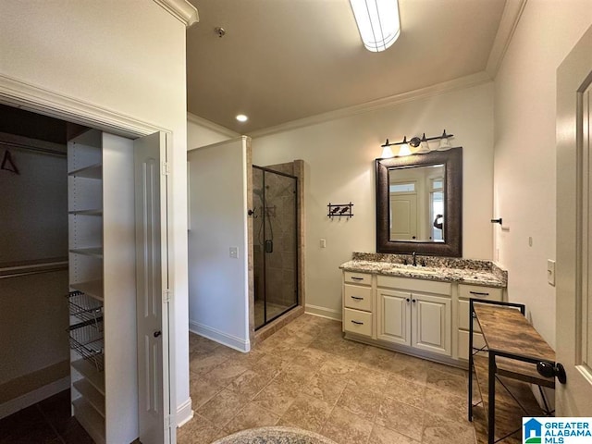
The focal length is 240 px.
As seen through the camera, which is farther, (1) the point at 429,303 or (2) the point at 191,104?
(2) the point at 191,104

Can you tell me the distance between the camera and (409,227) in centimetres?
290

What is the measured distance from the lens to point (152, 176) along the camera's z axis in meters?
1.38

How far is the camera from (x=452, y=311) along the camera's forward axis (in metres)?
2.24

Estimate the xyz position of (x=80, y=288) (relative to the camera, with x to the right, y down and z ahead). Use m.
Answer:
(-1.50, 0.46, 1.65)

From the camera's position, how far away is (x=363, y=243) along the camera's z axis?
3182mm

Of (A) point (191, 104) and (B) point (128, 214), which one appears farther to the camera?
(A) point (191, 104)

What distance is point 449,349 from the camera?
2.26 meters

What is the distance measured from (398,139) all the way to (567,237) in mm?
2412

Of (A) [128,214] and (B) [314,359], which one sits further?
(B) [314,359]

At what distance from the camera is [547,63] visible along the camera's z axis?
1.28 metres

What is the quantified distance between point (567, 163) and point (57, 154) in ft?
10.8

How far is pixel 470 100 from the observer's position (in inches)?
99.8

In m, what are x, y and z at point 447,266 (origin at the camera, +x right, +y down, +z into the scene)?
(1.69, 0.50, 2.65)

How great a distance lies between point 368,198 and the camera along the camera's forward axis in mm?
3148

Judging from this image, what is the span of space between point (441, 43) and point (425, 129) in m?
0.93

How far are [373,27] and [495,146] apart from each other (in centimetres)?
172

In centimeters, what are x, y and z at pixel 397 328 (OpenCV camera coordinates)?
(107, 113, 251)

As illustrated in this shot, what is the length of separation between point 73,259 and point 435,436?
2782 mm

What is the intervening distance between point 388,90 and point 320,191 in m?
1.51

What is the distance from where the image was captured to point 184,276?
5.60 ft

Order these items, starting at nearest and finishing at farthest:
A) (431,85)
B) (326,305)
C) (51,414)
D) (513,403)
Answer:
(513,403) < (51,414) < (431,85) < (326,305)

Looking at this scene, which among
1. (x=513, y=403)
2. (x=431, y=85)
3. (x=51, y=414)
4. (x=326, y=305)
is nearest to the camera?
(x=513, y=403)
